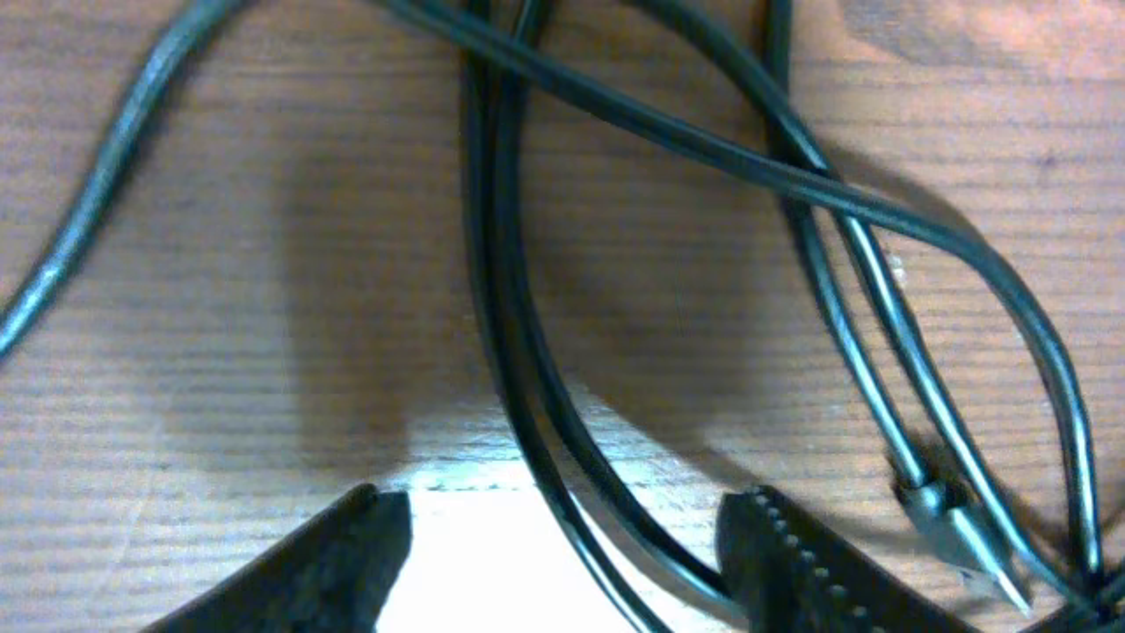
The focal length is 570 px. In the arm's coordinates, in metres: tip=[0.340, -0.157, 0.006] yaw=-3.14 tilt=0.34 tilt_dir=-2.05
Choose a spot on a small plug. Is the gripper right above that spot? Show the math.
Small plug: pixel (951, 521)
Going straight down, the gripper lands at: (550, 482)
Error right in the image ≈ 0.087 m
Error up in the image ≈ -0.014 m
Image right, in the arm's axes = (cos(yaw), sin(yaw)) = (cos(-3.14), sin(-3.14)) = (-1.000, -0.002)
Image up, in the arm's axes = (-sin(yaw), cos(yaw)) = (0.002, -1.000)
Move = error right · image right + error up · image up = 0.087 · (-1.000, -0.002) + (-0.014) · (0.002, -1.000) = (-0.087, 0.014) m
Target = tip + move = (0.340, -0.157) + (-0.087, 0.014) = (0.253, -0.143) m
Distance to move = √((-0.087)² + 0.014²) = 0.088 m
Lined up (within 0.02 m)? 0.088 ≥ 0.02, so no
